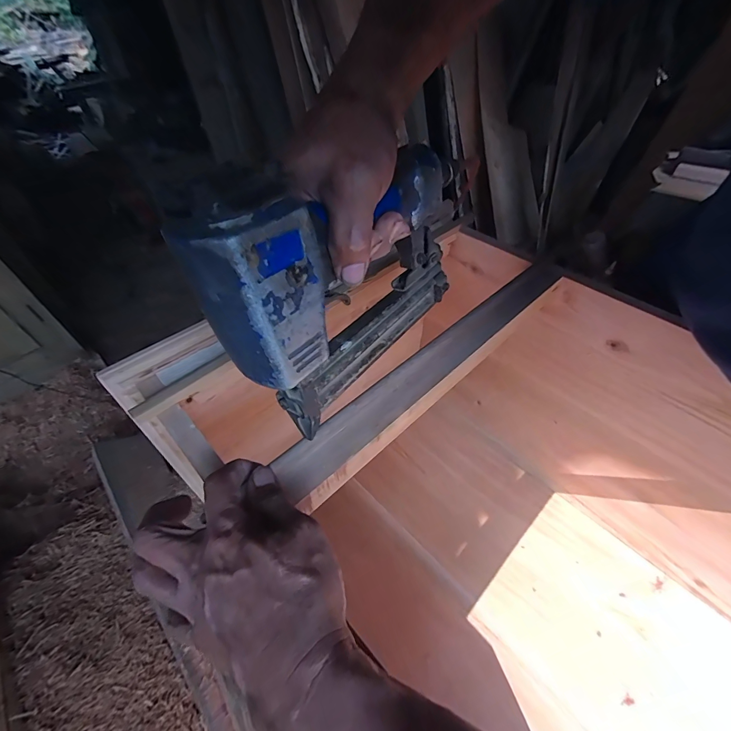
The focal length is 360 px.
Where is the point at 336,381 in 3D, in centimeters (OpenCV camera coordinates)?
(-2.1, 1.1, 25.9)

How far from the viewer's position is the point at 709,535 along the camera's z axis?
1.573 ft

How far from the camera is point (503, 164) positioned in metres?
2.02

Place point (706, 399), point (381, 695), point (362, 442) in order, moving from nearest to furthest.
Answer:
point (381, 695) → point (362, 442) → point (706, 399)

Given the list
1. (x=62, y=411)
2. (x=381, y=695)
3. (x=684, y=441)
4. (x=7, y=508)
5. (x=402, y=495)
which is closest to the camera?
(x=381, y=695)

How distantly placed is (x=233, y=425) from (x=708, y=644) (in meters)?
0.74

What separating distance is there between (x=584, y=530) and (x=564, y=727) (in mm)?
271

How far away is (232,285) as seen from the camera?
15.4 cm

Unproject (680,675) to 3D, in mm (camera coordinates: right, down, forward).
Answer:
(441, 434, 502)

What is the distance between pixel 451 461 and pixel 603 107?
7.912ft

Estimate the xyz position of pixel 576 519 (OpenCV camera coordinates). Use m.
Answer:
(0.367, 0.268, 0.626)

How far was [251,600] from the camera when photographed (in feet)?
0.57

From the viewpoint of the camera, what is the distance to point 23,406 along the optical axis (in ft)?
4.19

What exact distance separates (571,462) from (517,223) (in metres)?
1.94

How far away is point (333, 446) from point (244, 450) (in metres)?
0.26

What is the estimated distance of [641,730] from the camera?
453mm

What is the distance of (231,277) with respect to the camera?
0.499 ft

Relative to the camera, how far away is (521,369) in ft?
1.81

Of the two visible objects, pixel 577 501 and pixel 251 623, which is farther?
pixel 577 501

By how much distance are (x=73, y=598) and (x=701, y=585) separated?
1092mm

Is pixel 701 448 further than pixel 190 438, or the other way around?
pixel 701 448

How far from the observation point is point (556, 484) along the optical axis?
64.5 centimetres

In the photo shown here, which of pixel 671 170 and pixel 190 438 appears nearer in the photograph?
pixel 190 438
